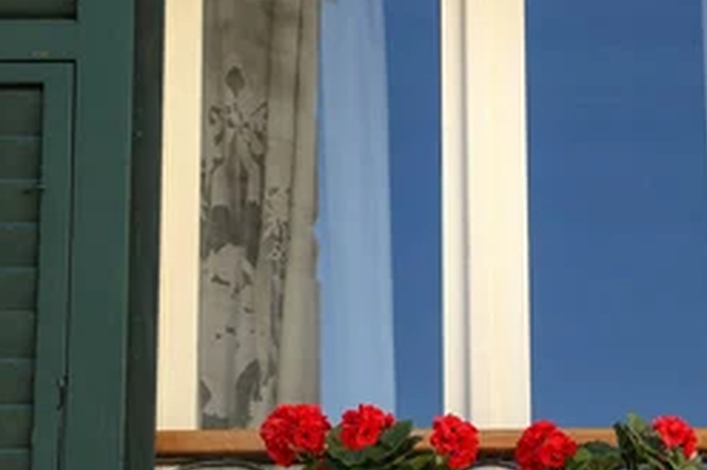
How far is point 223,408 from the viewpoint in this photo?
8795mm

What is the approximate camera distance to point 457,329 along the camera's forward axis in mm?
8812

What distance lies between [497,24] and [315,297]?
1.83ft

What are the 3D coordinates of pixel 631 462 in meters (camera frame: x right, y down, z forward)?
(0.42, 0.35, 8.26)

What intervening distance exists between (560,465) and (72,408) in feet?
2.47

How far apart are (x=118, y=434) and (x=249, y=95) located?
95cm

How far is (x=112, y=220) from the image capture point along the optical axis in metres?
8.43

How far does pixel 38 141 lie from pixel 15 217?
138 mm

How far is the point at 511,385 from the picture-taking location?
28.7 feet

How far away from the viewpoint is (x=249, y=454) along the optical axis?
27.9 feet

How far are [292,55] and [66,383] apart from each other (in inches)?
40.1

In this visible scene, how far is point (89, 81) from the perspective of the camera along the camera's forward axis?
8.54 metres

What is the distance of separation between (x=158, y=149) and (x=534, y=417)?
75 cm

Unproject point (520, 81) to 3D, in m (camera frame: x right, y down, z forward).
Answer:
(0.28, -0.26, 8.99)

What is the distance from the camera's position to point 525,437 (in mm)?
8297

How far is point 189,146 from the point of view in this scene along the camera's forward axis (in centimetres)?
895

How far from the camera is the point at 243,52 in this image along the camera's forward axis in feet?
29.8

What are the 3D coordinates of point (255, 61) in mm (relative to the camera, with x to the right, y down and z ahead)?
(-165, -292, 9093)
